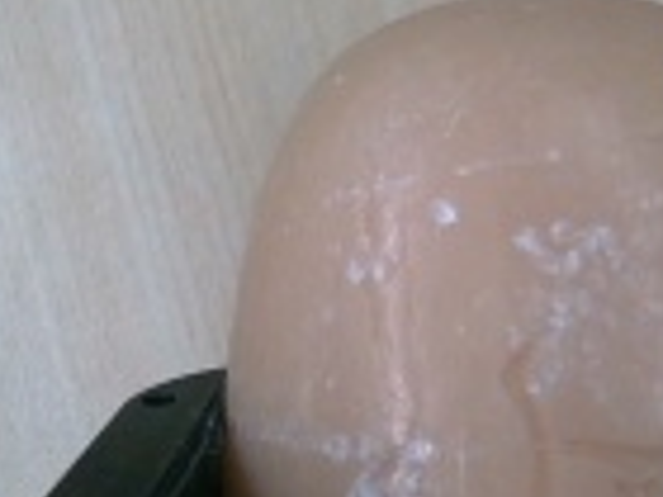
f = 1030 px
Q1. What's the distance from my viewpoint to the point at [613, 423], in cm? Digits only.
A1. 6.9

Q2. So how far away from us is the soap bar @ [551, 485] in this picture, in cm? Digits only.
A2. 6.9

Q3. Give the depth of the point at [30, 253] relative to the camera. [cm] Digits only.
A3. 15.5

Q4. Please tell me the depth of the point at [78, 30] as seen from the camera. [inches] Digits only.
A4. 6.3

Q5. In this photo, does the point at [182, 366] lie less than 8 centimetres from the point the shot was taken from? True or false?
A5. false

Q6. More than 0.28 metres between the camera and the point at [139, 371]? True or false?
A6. false

